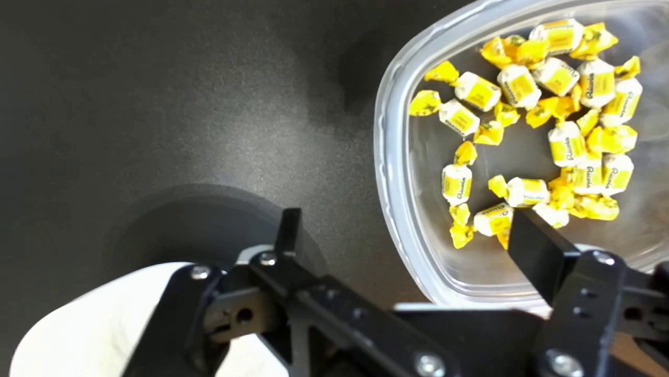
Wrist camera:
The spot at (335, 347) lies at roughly 8.4 cm from the camera.
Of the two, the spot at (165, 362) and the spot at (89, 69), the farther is the spot at (89, 69).
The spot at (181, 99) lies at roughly 23.5 cm from the camera.
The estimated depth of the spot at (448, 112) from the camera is 22.1 cm.
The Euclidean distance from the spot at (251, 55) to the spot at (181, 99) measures 5.2 cm.
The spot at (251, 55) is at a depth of 22.4 cm.
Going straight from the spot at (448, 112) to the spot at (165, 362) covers 19.1 cm.
